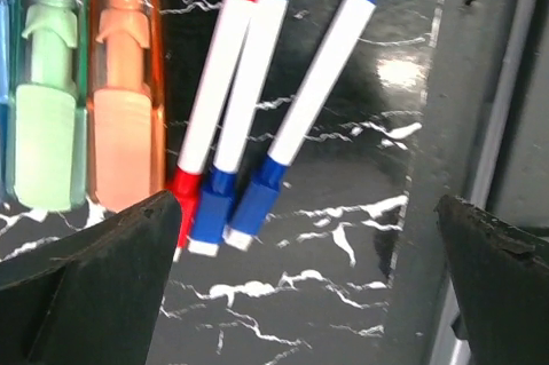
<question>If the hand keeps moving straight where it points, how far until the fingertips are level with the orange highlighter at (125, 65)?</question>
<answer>3.4 centimetres</answer>
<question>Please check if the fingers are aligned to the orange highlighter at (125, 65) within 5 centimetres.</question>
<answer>nope</answer>
